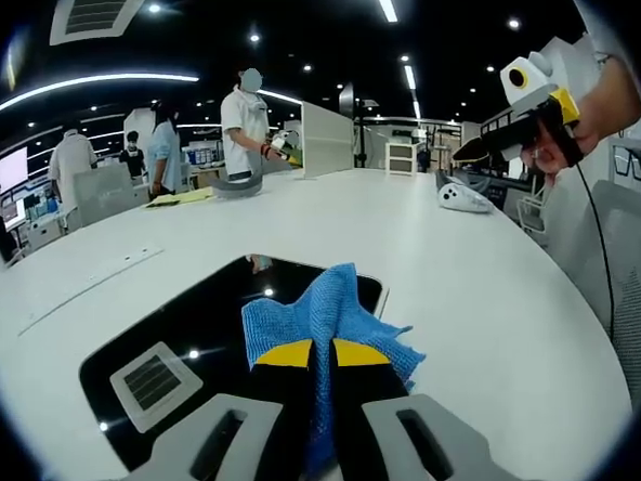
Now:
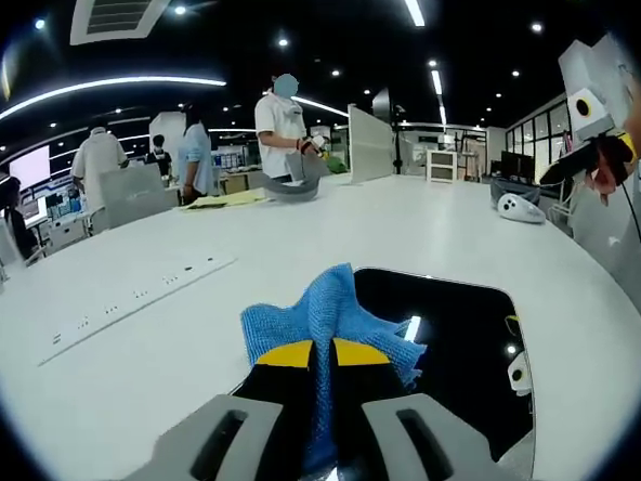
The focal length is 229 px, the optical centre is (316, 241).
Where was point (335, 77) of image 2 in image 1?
[307, 72]
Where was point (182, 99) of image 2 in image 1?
[155, 95]
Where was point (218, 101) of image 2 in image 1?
[191, 96]
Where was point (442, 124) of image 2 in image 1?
[416, 118]
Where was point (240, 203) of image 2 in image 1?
[192, 200]
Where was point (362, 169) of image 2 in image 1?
[316, 163]
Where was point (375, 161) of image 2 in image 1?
[333, 156]
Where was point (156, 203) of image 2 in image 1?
[125, 201]
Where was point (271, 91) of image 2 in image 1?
[237, 87]
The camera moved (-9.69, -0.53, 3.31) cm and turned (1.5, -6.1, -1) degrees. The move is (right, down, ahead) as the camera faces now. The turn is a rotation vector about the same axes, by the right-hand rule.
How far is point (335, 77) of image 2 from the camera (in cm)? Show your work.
In image 1: (307, 72)
Lens distortion: too large to triangulate
Depth by eye ≈ 412.2 cm
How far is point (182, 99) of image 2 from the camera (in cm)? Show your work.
In image 1: (155, 95)
Lens distortion: too large to triangulate
Depth by eye ≈ 372.8 cm
